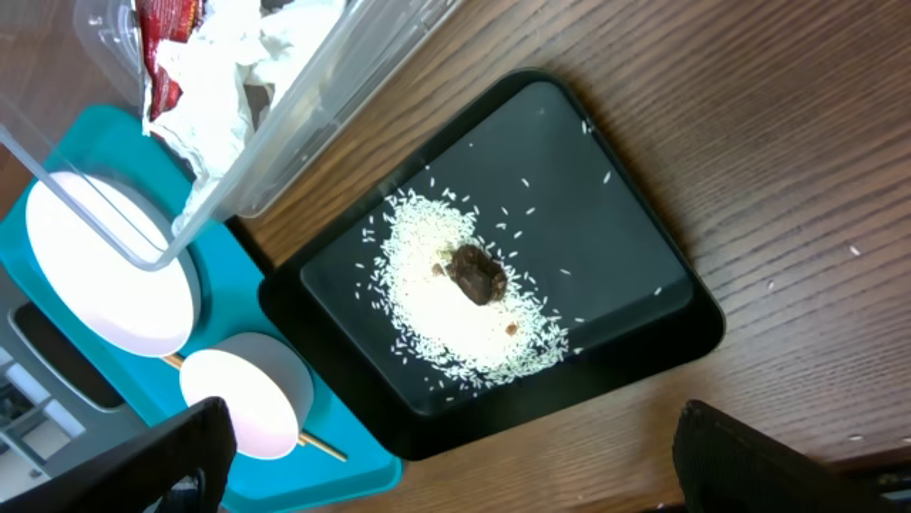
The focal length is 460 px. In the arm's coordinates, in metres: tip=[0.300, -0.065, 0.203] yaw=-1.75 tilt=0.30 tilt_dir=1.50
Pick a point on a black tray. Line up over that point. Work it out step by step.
Black tray: pixel (523, 136)
Where the gripper would land: (556, 165)
Gap right in the picture: about -0.021 m
Gap up in the picture: about 0.015 m
Picture right, in the arm's axes = (cos(yaw), sin(yaw)) = (cos(-1.75), sin(-1.75)) = (-0.178, -0.984)
Picture up, in the arm's axes = (-sin(yaw), cos(yaw)) = (0.984, -0.178)
Move = gap right * picture right + gap up * picture up = -0.021 * (-0.178, -0.984) + 0.015 * (0.984, -0.178) = (0.018, 0.018) m
Target = tip + move = (0.300, -0.065) + (0.018, 0.018) = (0.318, -0.047) m
Distance to move = sqrt(0.018^2 + 0.018^2) = 0.025 m
Lined up to begin with (within 0.02 m)? 0.025 >= 0.02, so no
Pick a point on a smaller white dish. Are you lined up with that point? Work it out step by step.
Smaller white dish: pixel (248, 371)
Where the gripper would land: (556, 165)
Gap right in the picture: about -0.223 m
Gap up in the picture: about -0.177 m
Picture right, in the arm's axes = (cos(yaw), sin(yaw)) = (cos(-1.75), sin(-1.75)) = (-0.178, -0.984)
Picture up, in the arm's axes = (-sin(yaw), cos(yaw)) = (0.984, -0.178)
Move = gap right * picture right + gap up * picture up = -0.223 * (-0.178, -0.984) + (-0.177) * (0.984, -0.178) = (-0.134, 0.251) m
Target = tip + move = (0.300, -0.065) + (-0.134, 0.251) = (0.166, 0.186) m
Distance to move = sqrt((-0.134)^2 + 0.251^2) = 0.285 m
Lined up (within 0.02 m)? 0.285 >= 0.02, so no
